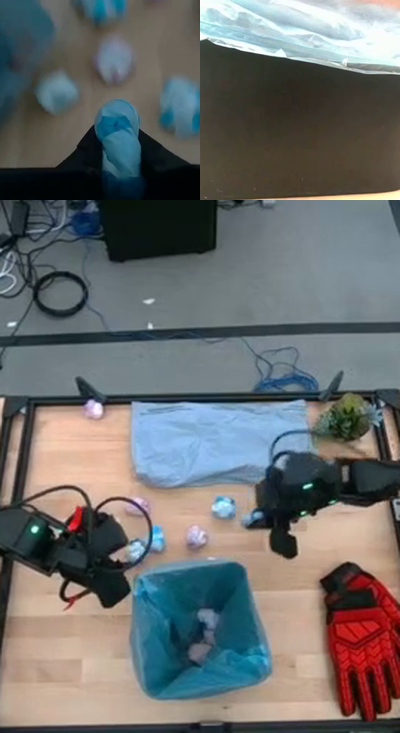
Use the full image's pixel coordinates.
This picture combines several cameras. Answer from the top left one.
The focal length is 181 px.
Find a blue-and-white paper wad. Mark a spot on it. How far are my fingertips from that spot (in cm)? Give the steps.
Where the fingertips would meet: pixel (113, 131), depth ≈ 10.9 cm
Blue-and-white paper wad: pixel (117, 138), depth ≈ 7.0 cm
Forward = object depth - fingertip depth = 7.0 - 10.9 = -3.9 cm
Right of the fingertips ≈ -0.2 cm
Down from the fingertips ≈ -0.4 cm
Straight-line distance = √(forward² + right² + down²) = √((-3.9)² + (-0.2)² + (-0.4)²) = 3.9 cm
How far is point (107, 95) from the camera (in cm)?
25.0
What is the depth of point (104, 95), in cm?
25.1
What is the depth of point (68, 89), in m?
0.226
